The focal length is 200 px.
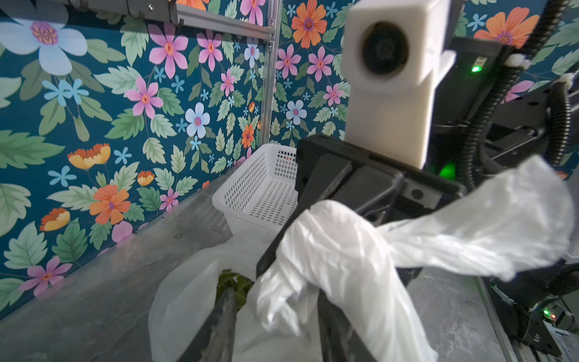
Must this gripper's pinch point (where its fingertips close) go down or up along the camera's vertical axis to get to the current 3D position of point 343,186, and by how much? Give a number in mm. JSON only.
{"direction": "up", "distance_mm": 48}

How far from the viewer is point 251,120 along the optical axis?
77.4 centimetres

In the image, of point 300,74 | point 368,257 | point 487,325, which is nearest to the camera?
point 368,257

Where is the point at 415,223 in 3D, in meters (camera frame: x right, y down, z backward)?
(0.053, 0.015, -0.080)

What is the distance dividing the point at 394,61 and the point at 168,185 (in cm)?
55.1

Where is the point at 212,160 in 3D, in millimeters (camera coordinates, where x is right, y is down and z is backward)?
(-213, -63, -641)

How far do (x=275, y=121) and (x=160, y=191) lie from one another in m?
0.517

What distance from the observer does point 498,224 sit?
6.9 centimetres

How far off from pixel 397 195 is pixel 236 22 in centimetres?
59.2

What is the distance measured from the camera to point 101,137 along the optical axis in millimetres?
358

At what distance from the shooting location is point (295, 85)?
2.502 ft

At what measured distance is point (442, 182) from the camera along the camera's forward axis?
4.04 inches

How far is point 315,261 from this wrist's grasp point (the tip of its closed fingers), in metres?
0.034

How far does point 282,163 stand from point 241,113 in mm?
222

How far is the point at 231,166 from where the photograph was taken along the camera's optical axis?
756 mm

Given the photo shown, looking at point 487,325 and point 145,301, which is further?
point 487,325

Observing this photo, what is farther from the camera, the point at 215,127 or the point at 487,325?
the point at 215,127

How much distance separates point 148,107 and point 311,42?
1.792 ft

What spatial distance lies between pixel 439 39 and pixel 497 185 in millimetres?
58

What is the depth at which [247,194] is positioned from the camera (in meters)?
0.565

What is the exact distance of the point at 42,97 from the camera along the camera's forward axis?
0.281m

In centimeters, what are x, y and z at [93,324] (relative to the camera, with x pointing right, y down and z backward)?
(-28.6, 20.6, -31.0)

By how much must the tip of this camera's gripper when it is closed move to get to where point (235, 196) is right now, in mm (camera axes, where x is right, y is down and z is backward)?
(-111, -17, -409)

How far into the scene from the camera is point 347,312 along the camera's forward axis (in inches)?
2.72

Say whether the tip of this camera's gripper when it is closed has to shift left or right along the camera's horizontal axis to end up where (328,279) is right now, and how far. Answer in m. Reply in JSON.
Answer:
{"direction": "right", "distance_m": 0.017}

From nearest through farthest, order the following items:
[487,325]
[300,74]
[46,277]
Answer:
[46,277] < [487,325] < [300,74]

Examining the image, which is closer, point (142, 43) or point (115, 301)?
point (115, 301)
